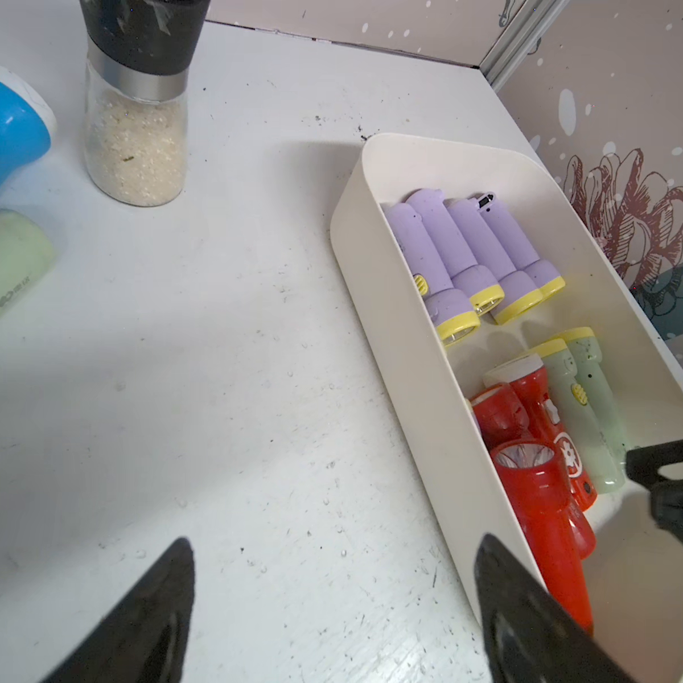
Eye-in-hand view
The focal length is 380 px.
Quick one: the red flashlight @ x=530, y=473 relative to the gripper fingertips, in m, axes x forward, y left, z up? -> [0.143, -0.123, -0.031]
